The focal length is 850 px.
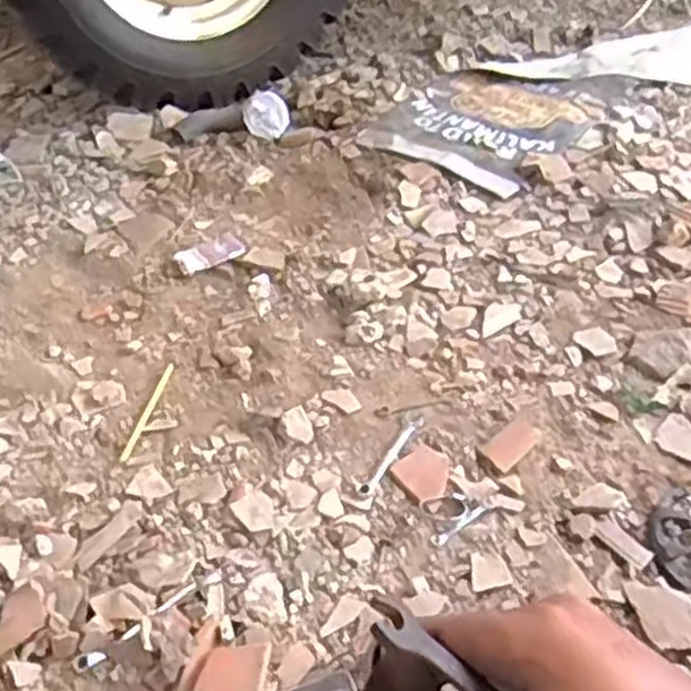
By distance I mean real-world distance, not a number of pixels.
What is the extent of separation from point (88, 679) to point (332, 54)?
5.210 feet

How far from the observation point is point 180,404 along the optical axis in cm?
127.5

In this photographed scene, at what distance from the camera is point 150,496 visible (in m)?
1.139

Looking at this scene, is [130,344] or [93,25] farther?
[93,25]

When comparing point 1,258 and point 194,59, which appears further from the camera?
point 194,59

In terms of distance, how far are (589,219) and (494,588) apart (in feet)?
2.554

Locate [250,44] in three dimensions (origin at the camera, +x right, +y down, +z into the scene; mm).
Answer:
(-209, -665, 1888)

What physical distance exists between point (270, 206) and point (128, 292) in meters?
0.352

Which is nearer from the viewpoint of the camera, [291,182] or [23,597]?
[23,597]

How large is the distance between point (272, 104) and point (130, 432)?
86.8 centimetres

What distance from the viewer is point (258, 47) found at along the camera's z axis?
1.897m

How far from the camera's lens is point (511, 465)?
3.771 ft

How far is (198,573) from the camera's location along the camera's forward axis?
105.2 centimetres

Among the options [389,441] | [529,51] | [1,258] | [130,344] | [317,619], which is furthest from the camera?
[529,51]

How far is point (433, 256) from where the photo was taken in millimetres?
1503

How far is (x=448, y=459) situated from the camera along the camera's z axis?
1.165 meters

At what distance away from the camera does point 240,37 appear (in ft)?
6.131

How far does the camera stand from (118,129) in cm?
186.9

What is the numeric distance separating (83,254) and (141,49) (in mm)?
508

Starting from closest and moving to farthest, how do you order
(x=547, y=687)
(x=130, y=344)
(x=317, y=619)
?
(x=547, y=687) → (x=317, y=619) → (x=130, y=344)

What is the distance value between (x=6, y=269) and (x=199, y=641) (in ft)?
2.877

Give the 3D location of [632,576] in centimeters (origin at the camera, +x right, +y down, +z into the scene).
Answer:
(34.4, 27.6, 101.6)

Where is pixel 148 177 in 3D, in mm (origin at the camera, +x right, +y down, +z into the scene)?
(-397, -339, 1725)
